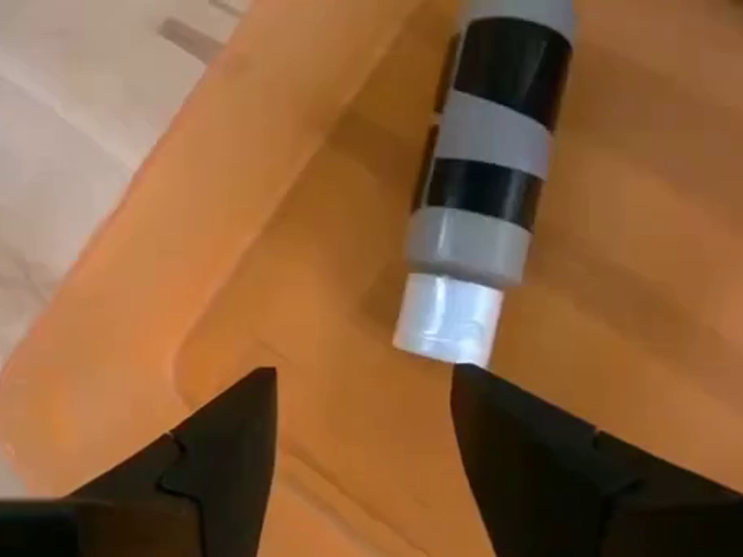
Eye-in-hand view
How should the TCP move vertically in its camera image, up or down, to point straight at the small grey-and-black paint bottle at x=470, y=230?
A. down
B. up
B
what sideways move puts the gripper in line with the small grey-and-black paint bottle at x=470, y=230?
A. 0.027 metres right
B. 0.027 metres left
A
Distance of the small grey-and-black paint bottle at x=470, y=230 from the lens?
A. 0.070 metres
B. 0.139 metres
B
